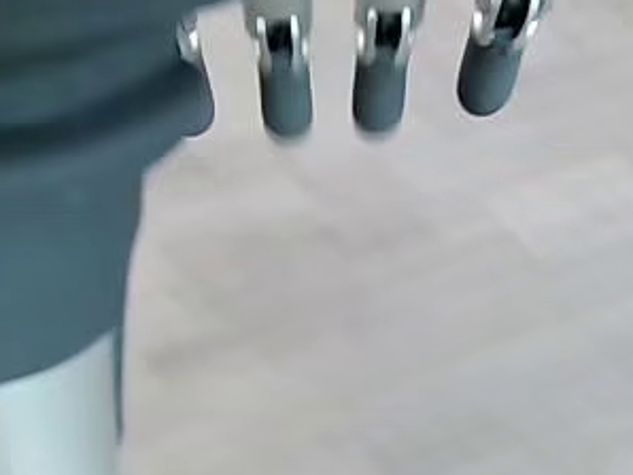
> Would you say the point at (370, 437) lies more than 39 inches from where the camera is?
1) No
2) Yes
1) No
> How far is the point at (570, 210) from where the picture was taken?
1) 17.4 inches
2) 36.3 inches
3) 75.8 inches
2) 36.3 inches
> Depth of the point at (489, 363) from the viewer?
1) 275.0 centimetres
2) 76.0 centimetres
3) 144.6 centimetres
2) 76.0 centimetres
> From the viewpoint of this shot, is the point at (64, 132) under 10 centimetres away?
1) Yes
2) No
1) Yes
